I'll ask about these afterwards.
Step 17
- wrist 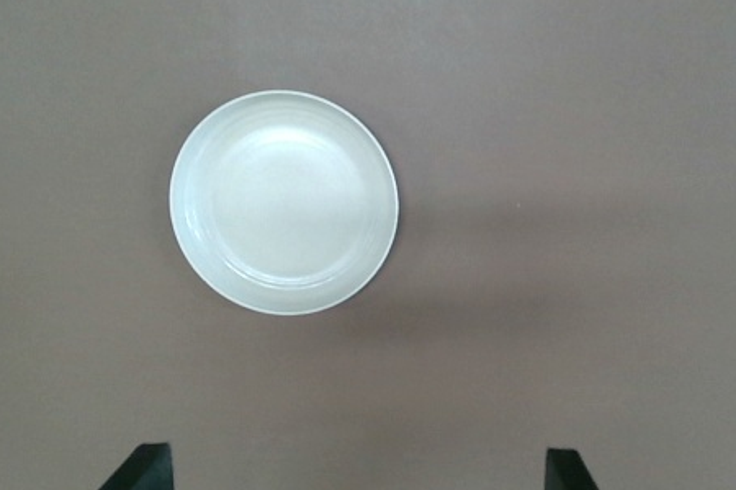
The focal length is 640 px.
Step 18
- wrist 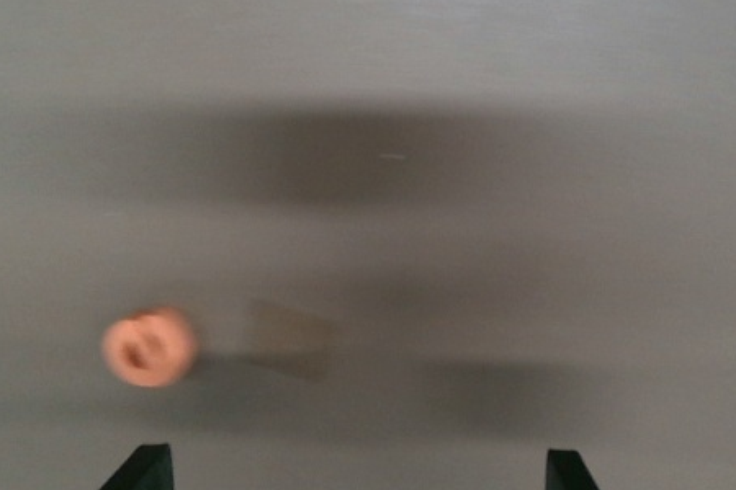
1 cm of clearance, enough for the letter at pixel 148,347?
No.
